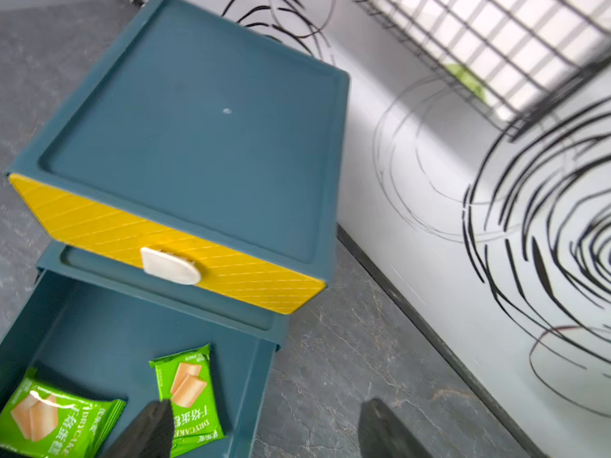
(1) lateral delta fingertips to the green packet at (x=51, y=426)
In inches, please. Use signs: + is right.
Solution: -6.5
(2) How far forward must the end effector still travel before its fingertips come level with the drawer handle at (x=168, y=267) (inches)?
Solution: 3.9
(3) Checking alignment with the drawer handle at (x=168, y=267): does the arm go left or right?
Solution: left
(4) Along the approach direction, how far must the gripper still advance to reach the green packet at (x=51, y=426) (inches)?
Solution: 3.3
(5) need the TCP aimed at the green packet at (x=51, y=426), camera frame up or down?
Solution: down
